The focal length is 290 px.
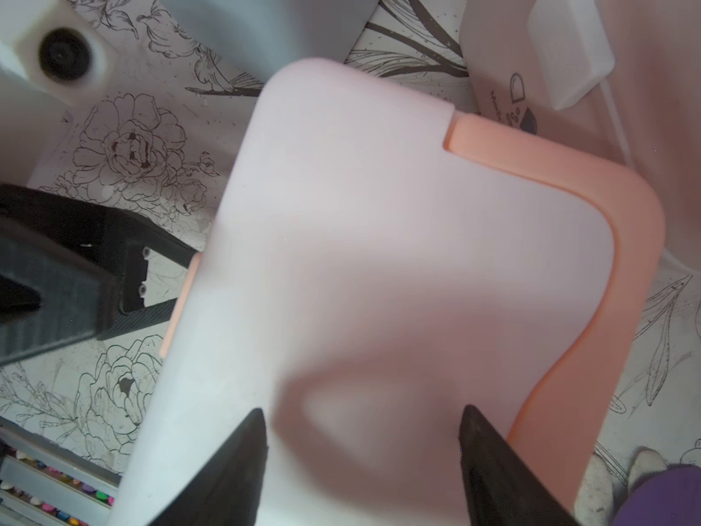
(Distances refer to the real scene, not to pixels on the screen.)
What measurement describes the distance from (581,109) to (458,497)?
0.530 feet

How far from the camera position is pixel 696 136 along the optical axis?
96 millimetres

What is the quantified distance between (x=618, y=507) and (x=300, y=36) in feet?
1.303

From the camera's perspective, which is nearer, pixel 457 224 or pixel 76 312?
pixel 76 312

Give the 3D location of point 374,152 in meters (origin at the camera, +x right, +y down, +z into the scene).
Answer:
(0.009, -0.036, 0.104)

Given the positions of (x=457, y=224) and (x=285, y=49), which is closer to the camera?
(x=457, y=224)

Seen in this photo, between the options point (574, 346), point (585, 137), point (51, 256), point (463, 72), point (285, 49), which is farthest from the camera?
point (463, 72)

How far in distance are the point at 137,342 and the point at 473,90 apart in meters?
0.365

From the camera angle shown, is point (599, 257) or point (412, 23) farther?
point (412, 23)

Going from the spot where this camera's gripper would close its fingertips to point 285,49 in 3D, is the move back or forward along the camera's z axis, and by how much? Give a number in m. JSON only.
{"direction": "forward", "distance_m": 0.099}

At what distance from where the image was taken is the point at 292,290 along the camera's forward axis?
0.105m

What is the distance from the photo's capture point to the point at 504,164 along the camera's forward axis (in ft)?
0.326

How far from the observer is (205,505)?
0.210 ft

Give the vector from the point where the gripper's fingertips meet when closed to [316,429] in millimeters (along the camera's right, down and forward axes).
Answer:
(-15, 4, 6)

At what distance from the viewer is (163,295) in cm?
27.6

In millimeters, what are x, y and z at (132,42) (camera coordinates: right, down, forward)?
(-206, -195, 285)

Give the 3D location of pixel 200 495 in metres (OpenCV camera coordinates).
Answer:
(-0.032, 0.047, 0.066)

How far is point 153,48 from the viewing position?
283 mm

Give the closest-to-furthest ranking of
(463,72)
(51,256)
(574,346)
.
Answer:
(51,256), (574,346), (463,72)

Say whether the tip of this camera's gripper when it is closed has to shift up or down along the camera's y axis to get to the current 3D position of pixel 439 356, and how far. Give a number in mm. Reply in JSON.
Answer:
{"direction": "up", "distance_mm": 20}

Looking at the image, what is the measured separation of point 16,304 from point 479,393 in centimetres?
13.2

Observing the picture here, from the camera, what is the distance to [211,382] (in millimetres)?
108

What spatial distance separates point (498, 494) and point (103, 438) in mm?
348

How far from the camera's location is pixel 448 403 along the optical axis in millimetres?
99

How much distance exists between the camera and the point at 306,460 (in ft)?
0.335

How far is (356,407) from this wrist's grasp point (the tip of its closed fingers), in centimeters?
0.7

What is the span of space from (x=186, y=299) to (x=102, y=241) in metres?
0.087
